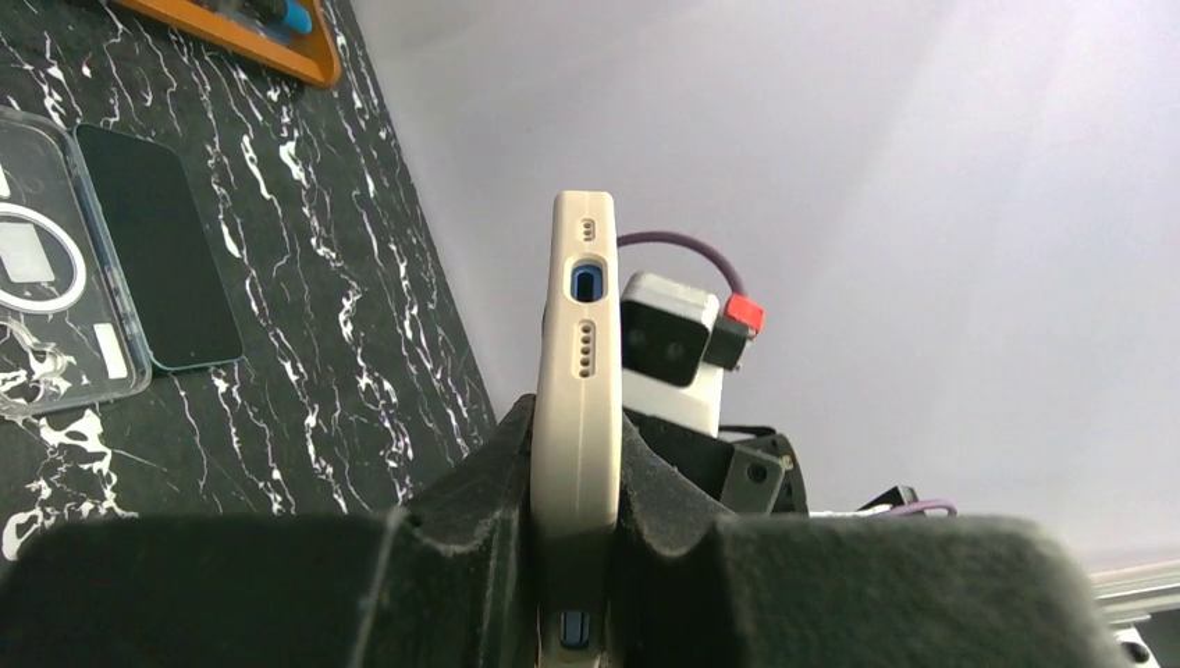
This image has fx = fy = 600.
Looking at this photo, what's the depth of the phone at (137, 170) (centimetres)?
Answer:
About 35.6 cm.
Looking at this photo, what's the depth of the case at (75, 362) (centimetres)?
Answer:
About 29.6 cm.
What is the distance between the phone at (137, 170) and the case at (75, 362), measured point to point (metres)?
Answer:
About 0.129 m.
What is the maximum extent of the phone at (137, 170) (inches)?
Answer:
About 5.8 in.
